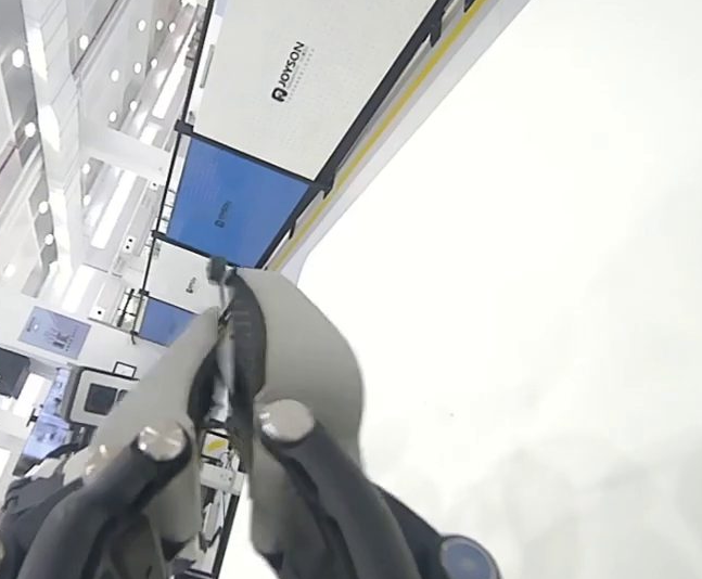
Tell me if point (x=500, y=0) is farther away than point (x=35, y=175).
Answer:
no
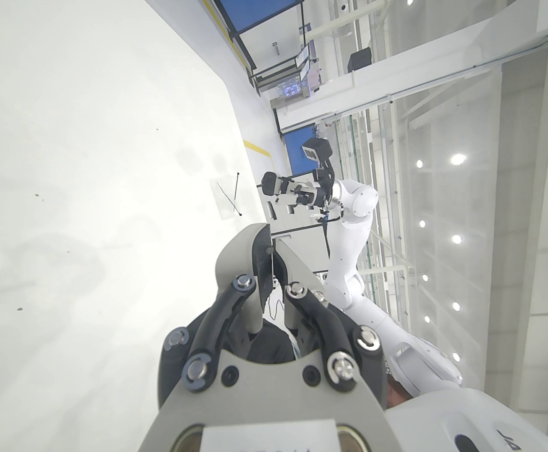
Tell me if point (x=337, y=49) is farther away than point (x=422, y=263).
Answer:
no
